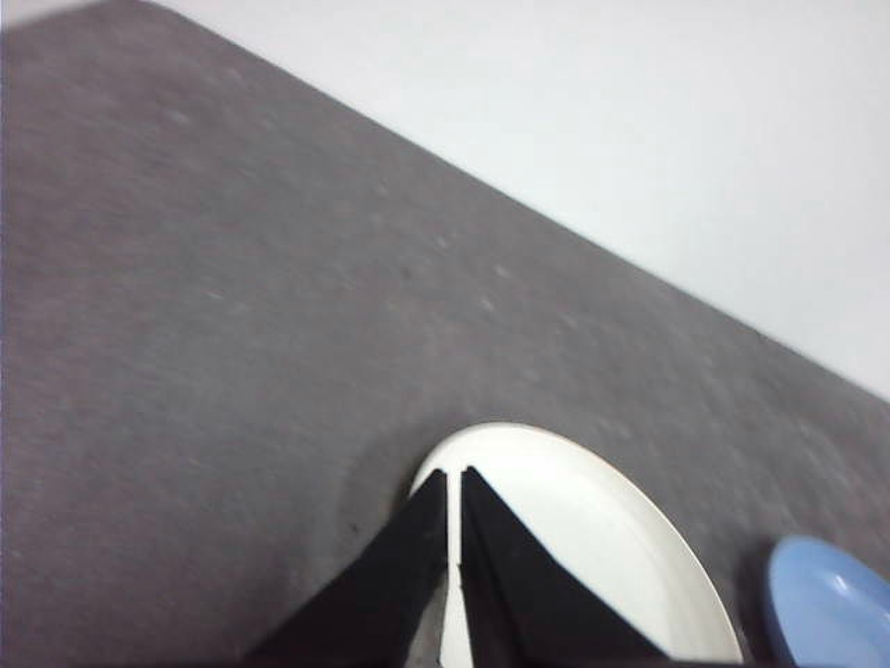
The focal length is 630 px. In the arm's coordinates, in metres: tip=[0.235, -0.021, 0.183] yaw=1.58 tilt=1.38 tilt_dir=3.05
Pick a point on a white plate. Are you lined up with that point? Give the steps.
White plate: pixel (612, 558)
Spot straight below the gripper: below the picture
Error right in the picture: about 0.186 m
Error up in the picture: about 0.157 m
Picture right, in the arm's axes = (cos(yaw), sin(yaw)) = (cos(1.58), sin(1.58)) = (-0.009, 1.000)
Picture up, in the arm's axes = (-sin(yaw), cos(yaw)) = (-1.000, -0.009)
Move = error right * picture right + error up * picture up = 0.186 * (-0.009, 1.000) + 0.157 * (-1.000, -0.009) = (-0.159, 0.185) m
New position = tip + move = (0.235, -0.021) + (-0.159, 0.185) = (0.076, 0.164) m
Distance to move = sqrt((-0.159)^2 + 0.185^2) = 0.244 m
Lined up (within 0.02 m)? 0.244 >= 0.02, so no
